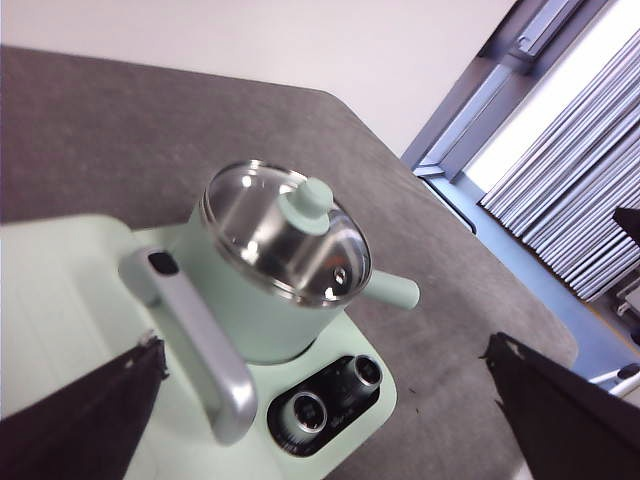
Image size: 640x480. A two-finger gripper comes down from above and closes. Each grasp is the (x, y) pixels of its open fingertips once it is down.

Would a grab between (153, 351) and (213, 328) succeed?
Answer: Yes

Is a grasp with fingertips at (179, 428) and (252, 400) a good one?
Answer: No

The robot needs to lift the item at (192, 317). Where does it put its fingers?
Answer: [[157, 395], [228, 327]]

